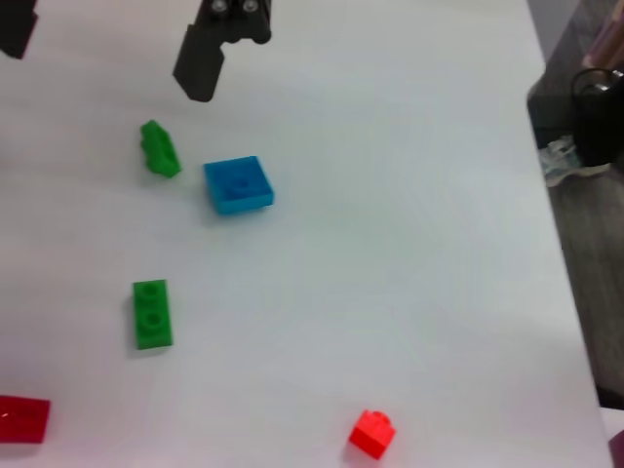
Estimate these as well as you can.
**At what distance from the camera does point (497, 85) appear in cm? Use a full sentence.**
The camera sees point (497, 85) at a depth of 44.3 cm.

**Give me the difference in range between point (272, 46) and point (385, 297), the first being farther. Report lengths in cm. Use a full sentence.**
Point (272, 46) sits deeper in the scene than point (385, 297), by 12.5 cm.

**How far is it from point (448, 156) over to point (385, 297) in cm? Use a full sentence.**
Taking depth into account, point (448, 156) and point (385, 297) are 12.5 cm apart.

**Work out how far point (355, 53) is from the camera's viewpoint. Report lengths in cm. Use a full sentence.**
The depth at point (355, 53) is 44.3 cm.

**point (582, 104) or point (450, 375) nearer to camera
Use a full sentence.**
Between point (582, 104) and point (450, 375), the one more in the foreground is point (450, 375).

